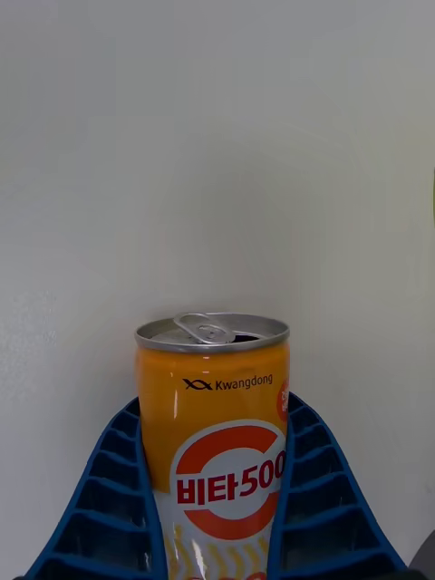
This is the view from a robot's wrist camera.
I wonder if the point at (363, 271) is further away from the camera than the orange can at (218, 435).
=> Yes.
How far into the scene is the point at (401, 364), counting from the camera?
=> 18.8 cm.
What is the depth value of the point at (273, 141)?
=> 15.4 cm.
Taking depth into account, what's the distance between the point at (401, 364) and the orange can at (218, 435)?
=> 13.1 cm.
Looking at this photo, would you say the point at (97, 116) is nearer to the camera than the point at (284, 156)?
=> Yes.
